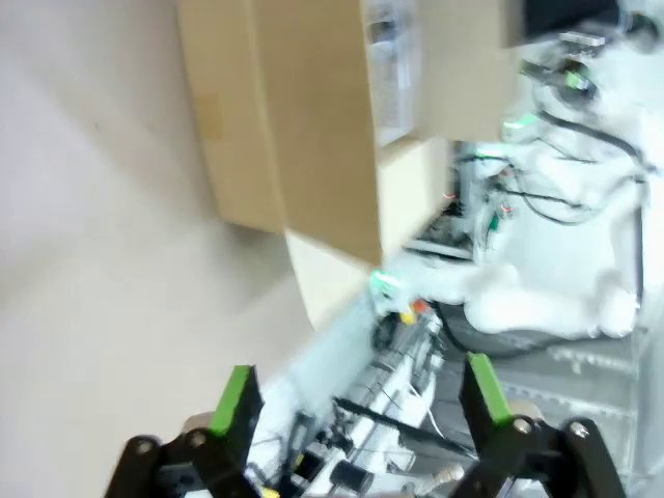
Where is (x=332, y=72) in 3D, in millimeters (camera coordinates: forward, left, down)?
(239, 0, -126)

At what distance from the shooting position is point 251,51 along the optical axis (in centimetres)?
26.6

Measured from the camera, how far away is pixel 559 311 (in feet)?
2.552

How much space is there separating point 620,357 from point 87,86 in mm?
4309

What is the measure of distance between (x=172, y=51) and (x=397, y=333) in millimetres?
1145

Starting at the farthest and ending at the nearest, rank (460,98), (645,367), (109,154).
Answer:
(645,367) > (460,98) > (109,154)

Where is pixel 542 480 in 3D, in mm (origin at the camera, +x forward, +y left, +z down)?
(84, -61, 66)

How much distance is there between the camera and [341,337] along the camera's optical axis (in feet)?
3.256

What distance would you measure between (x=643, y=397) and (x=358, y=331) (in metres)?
3.407

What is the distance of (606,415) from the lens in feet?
8.483

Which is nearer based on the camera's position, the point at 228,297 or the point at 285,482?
the point at 228,297

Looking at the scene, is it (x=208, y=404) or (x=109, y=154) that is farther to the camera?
(x=208, y=404)

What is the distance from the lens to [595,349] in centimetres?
309.1

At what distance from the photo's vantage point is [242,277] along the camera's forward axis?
1.504 ft

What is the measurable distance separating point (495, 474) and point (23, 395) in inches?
14.63

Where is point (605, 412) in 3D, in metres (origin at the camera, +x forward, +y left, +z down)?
(2.610, -2.533, 1.462)

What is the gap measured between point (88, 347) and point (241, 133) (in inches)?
9.84

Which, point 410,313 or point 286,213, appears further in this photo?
point 410,313

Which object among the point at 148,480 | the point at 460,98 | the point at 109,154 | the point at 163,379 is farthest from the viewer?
the point at 460,98

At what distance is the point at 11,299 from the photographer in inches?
9.05

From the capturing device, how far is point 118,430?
13.35 inches

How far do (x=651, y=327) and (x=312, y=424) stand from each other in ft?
12.345

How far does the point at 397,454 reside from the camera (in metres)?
1.208
